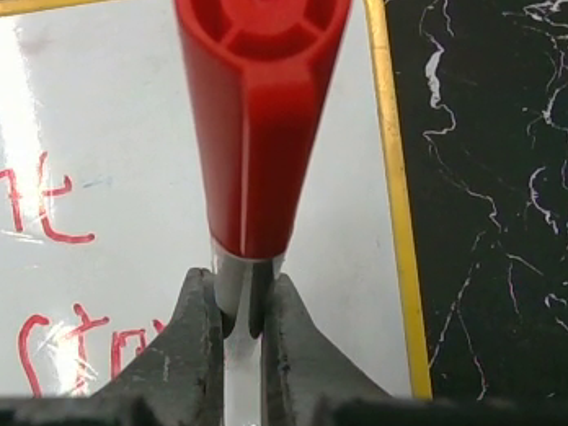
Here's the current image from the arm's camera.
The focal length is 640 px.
Q: Which is more close to camera, the point at (320, 181) or the point at (193, 314)?
Options: the point at (320, 181) | the point at (193, 314)
A: the point at (193, 314)
Q: Find the distance between the point at (53, 413) and the camera.
Options: 1.8 cm | 6.9 cm | 3.5 cm | 0.9 cm
A: 3.5 cm
Q: How much distance separates the camera from the point at (51, 178)?
Options: 20.1 cm | 10.5 cm | 38.6 cm | 74.1 cm
A: 20.1 cm
Q: how far away is the point at (353, 198) from the camera in this shot
Options: 91.4 cm | 42.2 cm | 197.6 cm | 19.5 cm
A: 19.5 cm
Q: Please verify whether the lens is less than 8 cm from the point at (356, 201).
Options: No | Yes
A: No
Q: What's the depth of the point at (53, 64) in this frame?
Options: 34.9 cm | 20.3 cm | 11.8 cm
A: 20.3 cm
